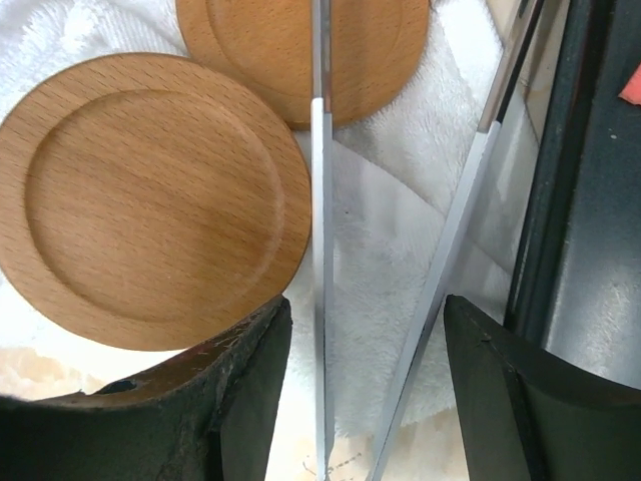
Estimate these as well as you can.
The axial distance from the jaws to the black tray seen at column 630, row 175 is 31 mm.
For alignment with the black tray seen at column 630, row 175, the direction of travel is right.
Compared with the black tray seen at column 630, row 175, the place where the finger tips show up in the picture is lower.
